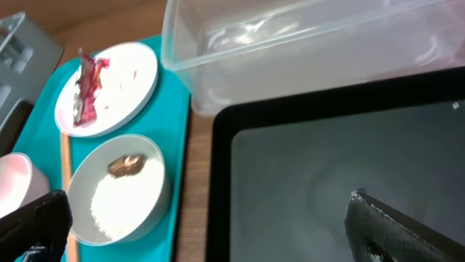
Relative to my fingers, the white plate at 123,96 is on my left.
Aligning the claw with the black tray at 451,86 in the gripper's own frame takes 23.0 centimeters right and 2.9 centimeters down.
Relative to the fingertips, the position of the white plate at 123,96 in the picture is higher.
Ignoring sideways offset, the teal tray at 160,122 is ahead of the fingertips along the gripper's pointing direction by 28.0 centimeters.
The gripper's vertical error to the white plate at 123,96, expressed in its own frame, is 11.2 centimeters down.
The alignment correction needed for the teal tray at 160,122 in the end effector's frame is 6.6 centimeters left and 12.3 centimeters down.
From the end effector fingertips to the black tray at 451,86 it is 29.3 centimeters.
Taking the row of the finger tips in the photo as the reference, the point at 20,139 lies above it.
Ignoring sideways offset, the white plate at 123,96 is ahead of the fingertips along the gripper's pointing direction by 34.2 centimeters.
